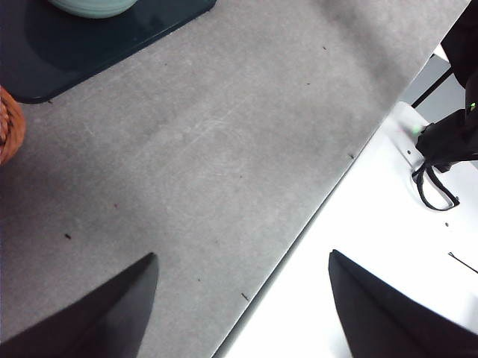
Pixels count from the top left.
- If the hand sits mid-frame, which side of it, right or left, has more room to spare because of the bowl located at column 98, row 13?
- right
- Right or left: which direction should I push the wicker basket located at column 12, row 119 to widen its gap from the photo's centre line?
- left
